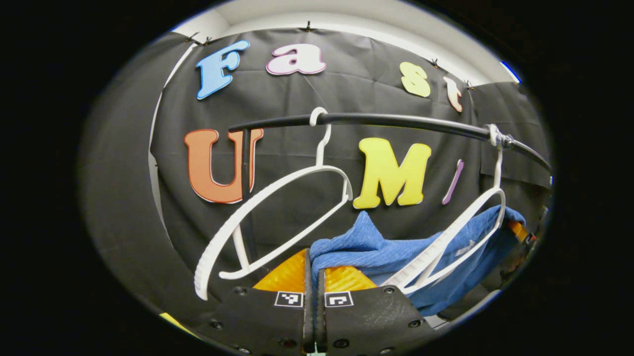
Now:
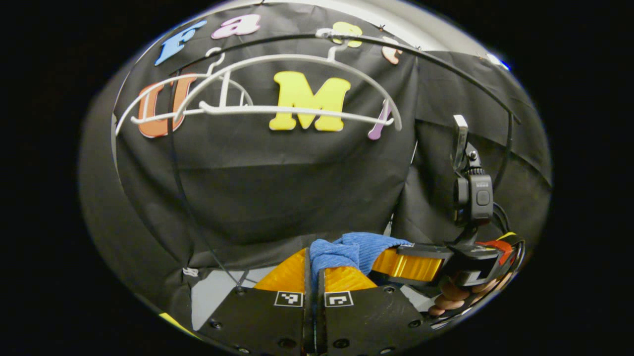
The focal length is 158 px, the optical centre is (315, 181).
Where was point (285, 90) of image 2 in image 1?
[371, 162]
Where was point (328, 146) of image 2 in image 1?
[407, 221]
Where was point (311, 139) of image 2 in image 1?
[392, 216]
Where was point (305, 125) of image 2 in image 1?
[388, 201]
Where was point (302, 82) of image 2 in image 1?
[387, 151]
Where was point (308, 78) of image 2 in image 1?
[393, 145]
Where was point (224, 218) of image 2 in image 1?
hidden
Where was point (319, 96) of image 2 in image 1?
[404, 167]
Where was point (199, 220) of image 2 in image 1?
hidden
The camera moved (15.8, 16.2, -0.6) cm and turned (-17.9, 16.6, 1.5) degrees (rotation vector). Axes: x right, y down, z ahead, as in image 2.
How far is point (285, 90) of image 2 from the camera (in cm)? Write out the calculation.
Match in image 1: (371, 162)
Lens distortion: too large to triangulate
Depth ≈ 51.0 cm
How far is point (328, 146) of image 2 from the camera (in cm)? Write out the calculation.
Match in image 1: (407, 221)
Lens distortion: too large to triangulate
Depth ≈ 72.7 cm
